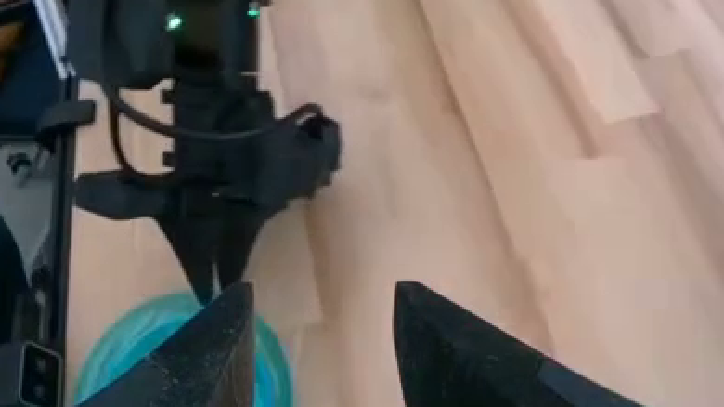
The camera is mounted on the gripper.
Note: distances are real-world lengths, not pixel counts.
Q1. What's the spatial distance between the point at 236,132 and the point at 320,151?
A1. approx. 0.050 m

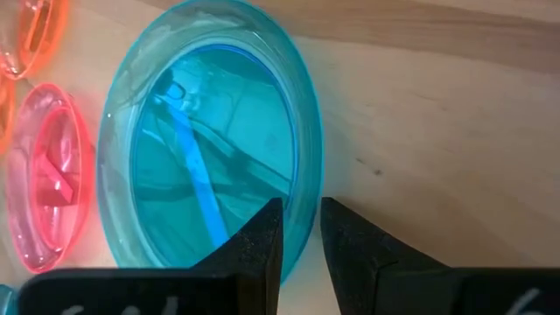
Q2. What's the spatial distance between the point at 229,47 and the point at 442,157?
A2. approx. 0.105 m

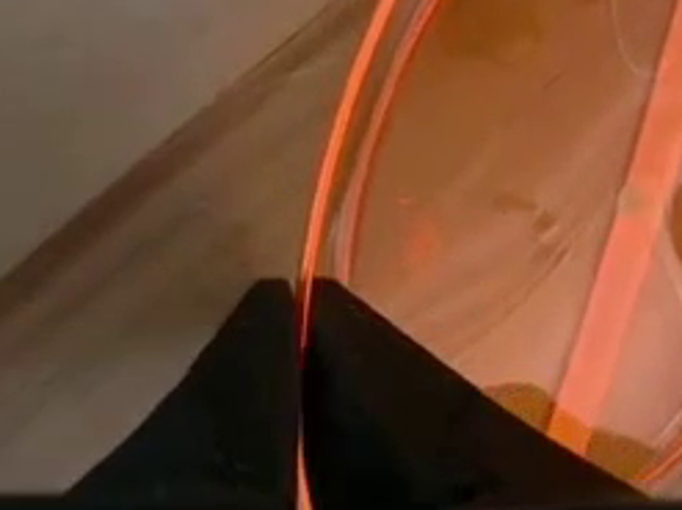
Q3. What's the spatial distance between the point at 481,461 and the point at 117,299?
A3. approx. 0.056 m

